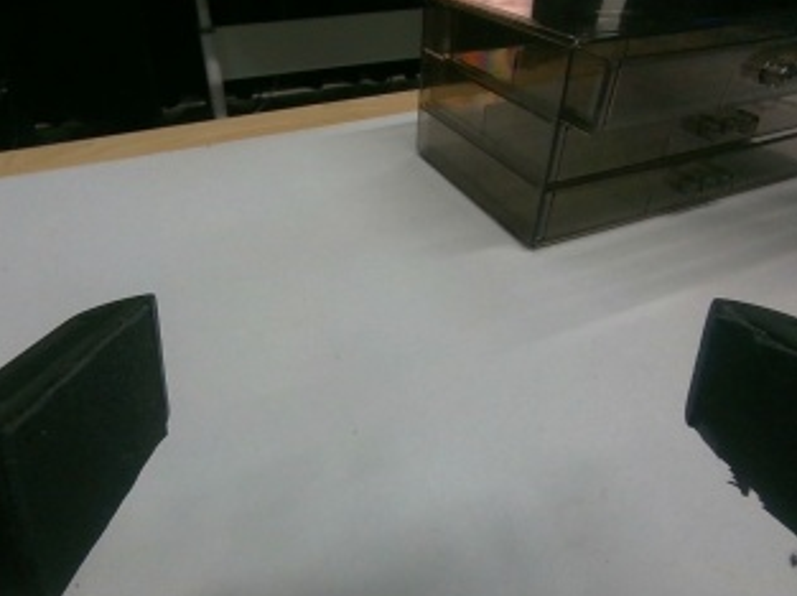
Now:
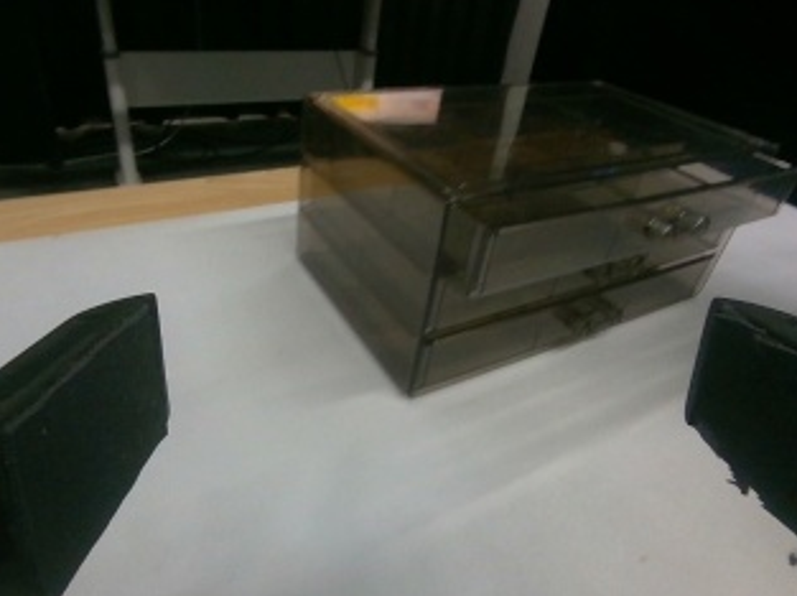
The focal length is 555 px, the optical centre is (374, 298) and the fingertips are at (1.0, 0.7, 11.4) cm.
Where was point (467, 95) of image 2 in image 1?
out of view
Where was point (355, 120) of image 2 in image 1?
[473, 2]
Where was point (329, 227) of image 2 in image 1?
[448, 115]
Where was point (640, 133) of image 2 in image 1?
out of view
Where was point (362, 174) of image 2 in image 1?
[482, 49]
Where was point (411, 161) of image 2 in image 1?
[531, 22]
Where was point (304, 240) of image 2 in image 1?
[423, 136]
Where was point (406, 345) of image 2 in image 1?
[526, 206]
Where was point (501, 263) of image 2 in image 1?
[622, 98]
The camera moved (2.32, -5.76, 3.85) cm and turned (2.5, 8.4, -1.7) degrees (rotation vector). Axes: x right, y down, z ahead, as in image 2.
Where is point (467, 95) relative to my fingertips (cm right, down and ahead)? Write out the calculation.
Same point in image 1: out of view, so can't triangulate
Depth by eye ≈ 32.4 cm
Right of the camera = (x - centre x) × depth / focal length = (467 - 374) × 32.4 / 555 = 5.4 cm
Down from the camera = (y - centre y) × depth / focal length = (95 - 298) × 32.4 / 555 = -11.9 cm
From the fingertips = (right, down, depth) - fingertips = (5.4, -11.9, 32.4) - (1.0, 0.7, 11.4) = (4.4, -12.6, 21.0) cm
Between the fingers? no
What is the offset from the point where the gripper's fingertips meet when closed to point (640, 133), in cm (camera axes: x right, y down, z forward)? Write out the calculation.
Same point in image 1: out of view, so can't triangulate
Depth by eye ≈ 30.3 cm
Right of the camera = (x - centre x) × depth / focal length = (640 - 374) × 30.3 / 555 = 14.5 cm
Down from the camera = (y - centre y) × depth / focal length = (133 - 298) × 30.3 / 555 = -9.0 cm
From the fingertips = (right, down, depth) - fingertips = (14.5, -9.0, 30.3) - (1.0, 0.7, 11.4) = (13.5, -9.7, 18.9) cm
Between the fingers? no
